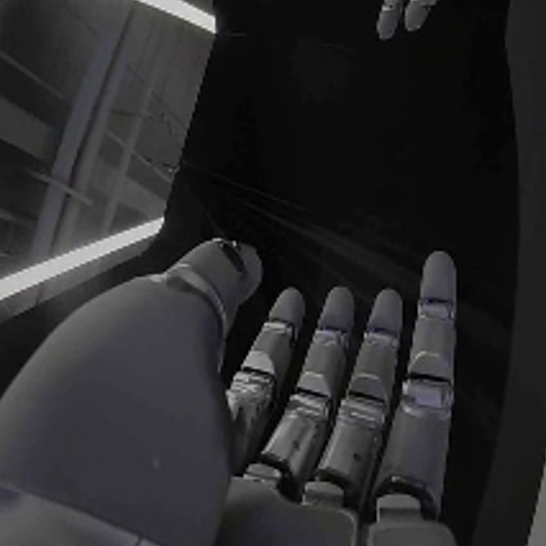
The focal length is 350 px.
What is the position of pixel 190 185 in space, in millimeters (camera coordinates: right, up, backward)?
(-379, 332, -1611)

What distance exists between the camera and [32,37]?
1704 millimetres

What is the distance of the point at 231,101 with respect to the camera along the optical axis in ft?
5.272

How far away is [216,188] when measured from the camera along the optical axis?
1.594 m

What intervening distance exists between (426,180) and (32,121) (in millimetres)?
2344

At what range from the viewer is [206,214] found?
60.33 inches

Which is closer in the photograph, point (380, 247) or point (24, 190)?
point (380, 247)

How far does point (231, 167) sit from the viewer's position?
1.605 meters

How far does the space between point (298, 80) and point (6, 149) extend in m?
1.892

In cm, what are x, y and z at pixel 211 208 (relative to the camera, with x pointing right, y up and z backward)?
(-27.0, 22.9, -154.3)

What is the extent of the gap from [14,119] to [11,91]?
15.7 centimetres

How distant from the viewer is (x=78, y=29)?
201.8 cm

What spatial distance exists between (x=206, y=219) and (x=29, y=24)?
164.4cm

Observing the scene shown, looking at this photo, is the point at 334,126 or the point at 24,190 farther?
the point at 24,190

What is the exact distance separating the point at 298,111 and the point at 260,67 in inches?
10.28

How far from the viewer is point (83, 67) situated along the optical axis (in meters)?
2.164

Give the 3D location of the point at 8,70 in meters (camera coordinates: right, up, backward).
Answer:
(-1.586, 1.053, -1.624)

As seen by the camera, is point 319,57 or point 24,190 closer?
point 319,57

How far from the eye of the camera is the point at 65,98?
2106mm

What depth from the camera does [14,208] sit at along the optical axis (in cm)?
200.3

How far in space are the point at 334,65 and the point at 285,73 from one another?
0.224 metres
